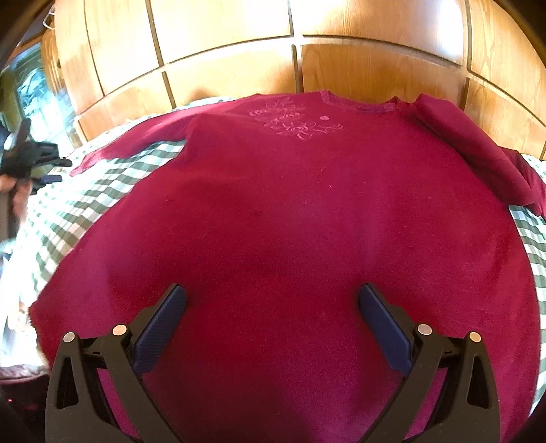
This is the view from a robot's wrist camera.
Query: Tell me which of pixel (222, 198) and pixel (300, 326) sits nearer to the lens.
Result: Pixel (300, 326) is closest.
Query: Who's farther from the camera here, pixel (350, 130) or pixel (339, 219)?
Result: That's pixel (350, 130).
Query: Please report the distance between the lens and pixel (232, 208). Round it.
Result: Roughly 13 centimeters.
